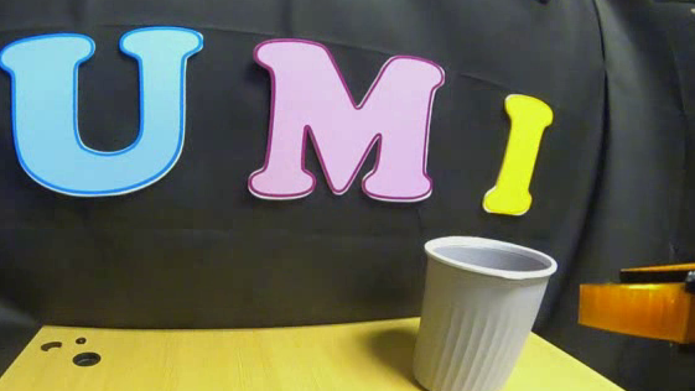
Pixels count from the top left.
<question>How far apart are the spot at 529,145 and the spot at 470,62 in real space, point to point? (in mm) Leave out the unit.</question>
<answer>247</answer>
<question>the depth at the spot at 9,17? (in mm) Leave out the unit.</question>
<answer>402</answer>
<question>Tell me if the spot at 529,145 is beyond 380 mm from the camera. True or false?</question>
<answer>true</answer>
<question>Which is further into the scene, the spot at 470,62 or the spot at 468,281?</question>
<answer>spot at 470,62</answer>
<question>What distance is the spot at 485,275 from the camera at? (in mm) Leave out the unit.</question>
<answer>516</answer>
